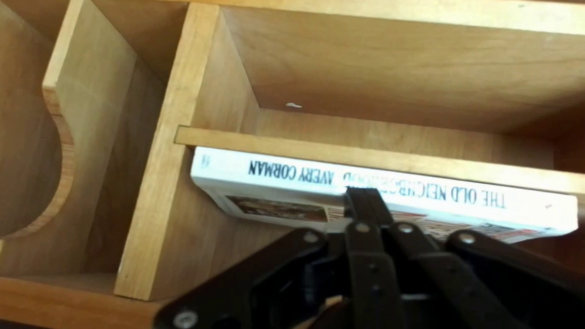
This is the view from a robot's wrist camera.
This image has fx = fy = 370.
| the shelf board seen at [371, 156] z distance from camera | 175 mm |
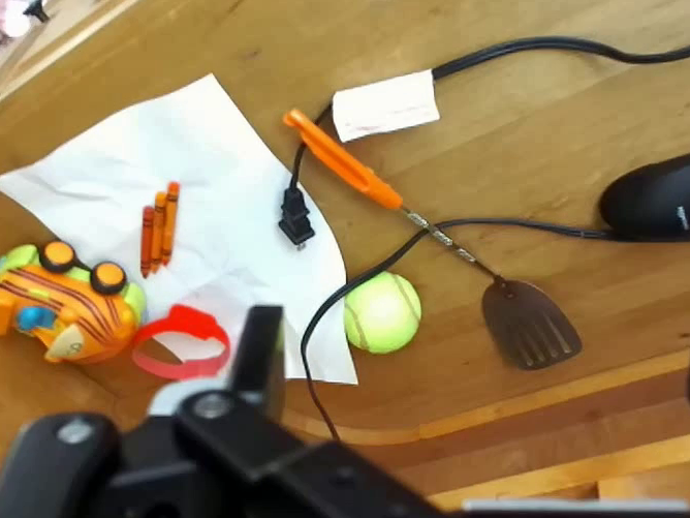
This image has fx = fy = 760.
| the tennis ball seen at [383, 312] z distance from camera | 567 mm |
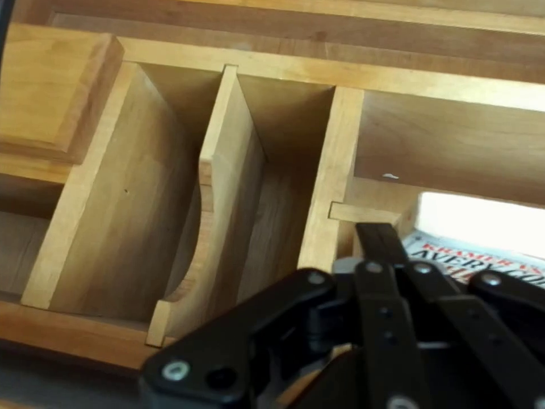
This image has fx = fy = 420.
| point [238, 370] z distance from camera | 87 mm |
